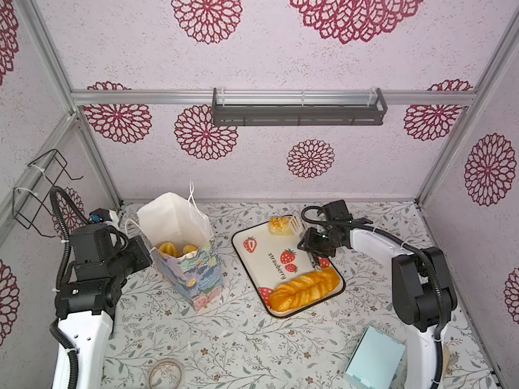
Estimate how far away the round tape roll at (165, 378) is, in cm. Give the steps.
Edge pixels: (148, 378), (182, 378)
Physical span ≈ 8.8 cm
Span in the image = 182 - 148 = 34 px
Focal length ≈ 320 px
Depth = focal length · physical span / span in the image = 320 · 8.8 / 34 = 82.8 cm
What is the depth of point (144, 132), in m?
1.055
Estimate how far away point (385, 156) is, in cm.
113.8
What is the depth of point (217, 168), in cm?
117.3
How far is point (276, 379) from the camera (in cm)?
83.5
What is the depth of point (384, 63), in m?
0.890
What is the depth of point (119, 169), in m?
1.161
